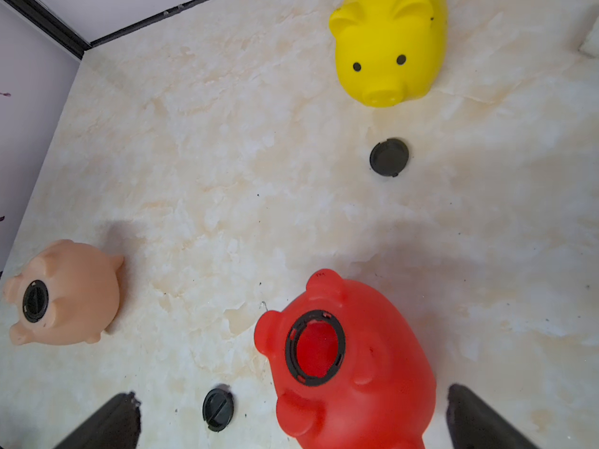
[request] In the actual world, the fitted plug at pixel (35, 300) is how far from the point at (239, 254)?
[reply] About 23.3 centimetres.
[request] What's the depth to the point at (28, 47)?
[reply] About 66.2 centimetres.
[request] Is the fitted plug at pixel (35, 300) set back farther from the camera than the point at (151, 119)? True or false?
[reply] False.
